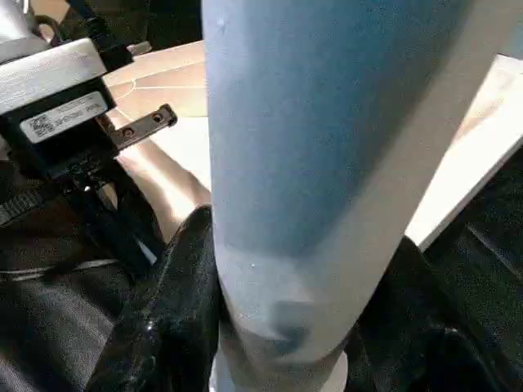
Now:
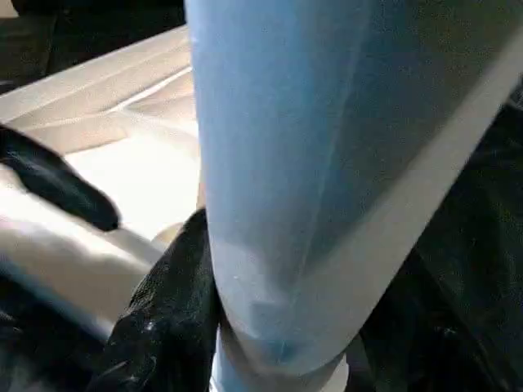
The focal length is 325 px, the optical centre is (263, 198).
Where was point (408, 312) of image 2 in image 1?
on the gripper
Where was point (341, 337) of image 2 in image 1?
on the gripper
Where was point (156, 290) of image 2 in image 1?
on the gripper
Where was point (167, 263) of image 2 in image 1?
on the gripper
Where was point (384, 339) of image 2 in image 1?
on the gripper
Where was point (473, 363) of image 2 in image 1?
on the gripper
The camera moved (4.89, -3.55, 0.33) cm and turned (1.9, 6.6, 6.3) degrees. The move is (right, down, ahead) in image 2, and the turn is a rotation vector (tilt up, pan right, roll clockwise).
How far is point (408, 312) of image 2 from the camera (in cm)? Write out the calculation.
Same point in image 1: it moves with the camera, so can't triangulate
Depth ≈ 6.7 cm
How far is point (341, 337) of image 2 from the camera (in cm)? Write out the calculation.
Same point in image 1: it moves with the camera, so can't triangulate
Depth ≈ 7.8 cm
